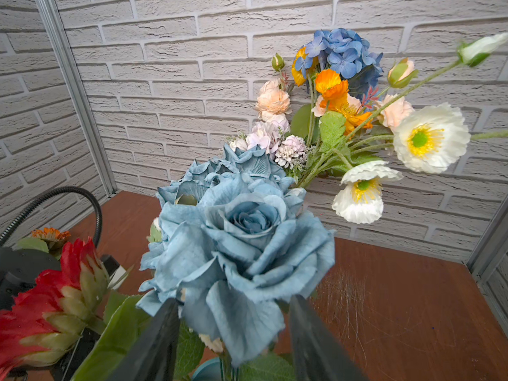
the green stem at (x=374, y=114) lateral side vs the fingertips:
right
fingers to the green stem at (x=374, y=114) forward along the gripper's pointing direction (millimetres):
196
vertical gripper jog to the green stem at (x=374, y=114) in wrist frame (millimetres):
up by 35
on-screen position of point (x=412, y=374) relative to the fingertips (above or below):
below
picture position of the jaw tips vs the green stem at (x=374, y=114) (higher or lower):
lower
